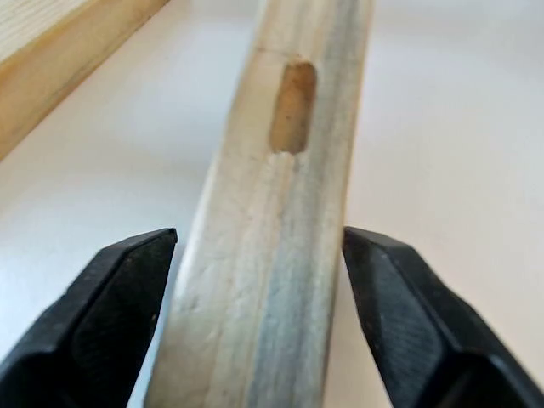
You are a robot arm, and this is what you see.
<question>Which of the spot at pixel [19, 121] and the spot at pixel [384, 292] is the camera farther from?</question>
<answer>The spot at pixel [19, 121]</answer>
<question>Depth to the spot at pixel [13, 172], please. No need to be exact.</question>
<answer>126 millimeters</answer>
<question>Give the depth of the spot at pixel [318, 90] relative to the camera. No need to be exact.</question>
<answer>97 millimeters</answer>
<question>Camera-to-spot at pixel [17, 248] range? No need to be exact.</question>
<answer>107 millimeters</answer>
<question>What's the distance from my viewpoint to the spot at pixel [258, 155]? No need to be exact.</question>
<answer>87 millimeters</answer>
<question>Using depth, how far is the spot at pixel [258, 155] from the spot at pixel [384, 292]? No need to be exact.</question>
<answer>56 millimeters</answer>
